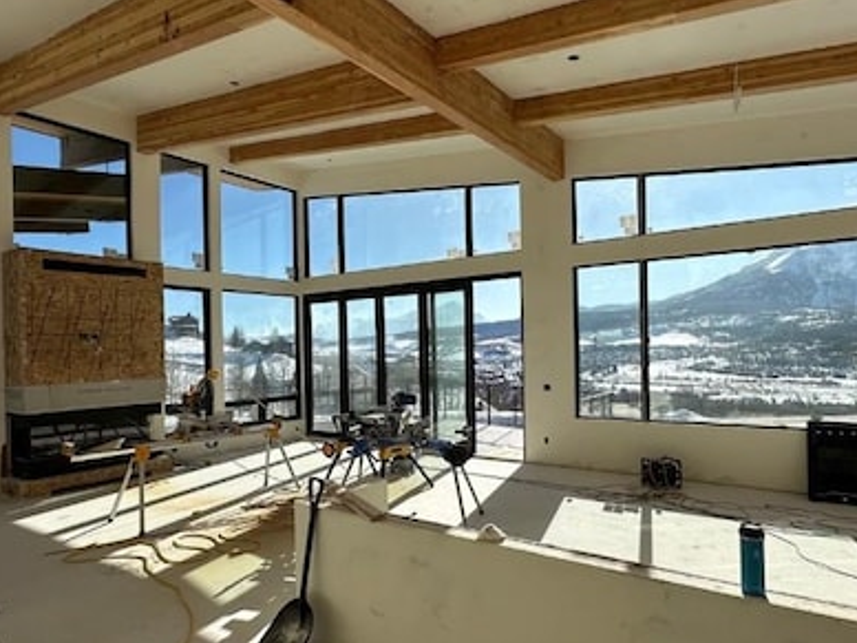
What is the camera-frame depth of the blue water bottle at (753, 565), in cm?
189.2
